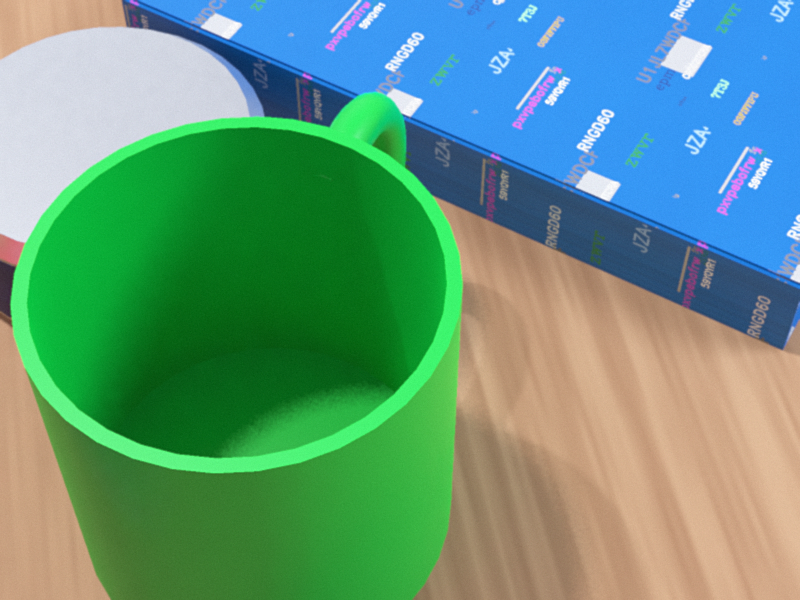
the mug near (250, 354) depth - 380 mm
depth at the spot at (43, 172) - 375 mm
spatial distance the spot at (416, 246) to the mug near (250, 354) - 78 mm
